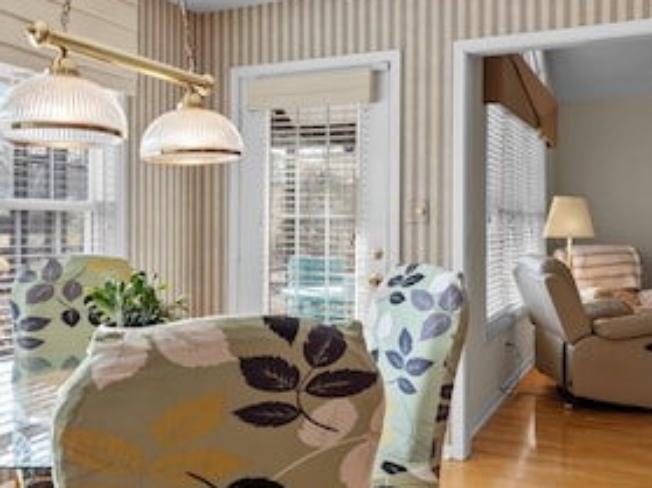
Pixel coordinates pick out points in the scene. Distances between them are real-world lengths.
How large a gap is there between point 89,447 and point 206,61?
3.68m

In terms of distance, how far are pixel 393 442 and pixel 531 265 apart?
2776 millimetres

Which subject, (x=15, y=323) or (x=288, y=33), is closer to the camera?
(x=15, y=323)

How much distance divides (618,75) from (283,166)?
4027 millimetres

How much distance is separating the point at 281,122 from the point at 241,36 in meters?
0.61

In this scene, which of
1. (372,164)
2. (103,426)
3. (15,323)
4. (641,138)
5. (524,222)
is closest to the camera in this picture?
(103,426)

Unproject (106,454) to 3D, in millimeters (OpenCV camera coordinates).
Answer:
(-302, 285, 937)

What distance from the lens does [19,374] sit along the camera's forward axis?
7.51 feet

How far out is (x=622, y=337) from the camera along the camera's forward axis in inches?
179

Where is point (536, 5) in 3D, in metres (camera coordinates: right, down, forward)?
(1.05, -1.21, 3.51)

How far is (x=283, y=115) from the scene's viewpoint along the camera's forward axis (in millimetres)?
4144

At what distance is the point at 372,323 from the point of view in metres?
2.37

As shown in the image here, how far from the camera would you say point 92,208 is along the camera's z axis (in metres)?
3.53

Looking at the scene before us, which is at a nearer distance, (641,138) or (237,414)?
(237,414)

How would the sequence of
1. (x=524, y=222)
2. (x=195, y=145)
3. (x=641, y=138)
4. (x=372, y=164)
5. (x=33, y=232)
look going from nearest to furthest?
(x=195, y=145) < (x=33, y=232) < (x=372, y=164) < (x=524, y=222) < (x=641, y=138)

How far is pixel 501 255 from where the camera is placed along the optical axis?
16.4 ft

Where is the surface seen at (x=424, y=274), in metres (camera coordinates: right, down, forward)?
(0.31, 0.09, 2.29)

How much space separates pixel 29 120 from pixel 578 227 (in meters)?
5.34

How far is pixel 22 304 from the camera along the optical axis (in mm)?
2570

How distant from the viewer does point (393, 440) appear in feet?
6.99

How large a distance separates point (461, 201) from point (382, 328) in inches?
60.9

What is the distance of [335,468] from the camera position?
3.54ft

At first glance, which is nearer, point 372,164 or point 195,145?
point 195,145
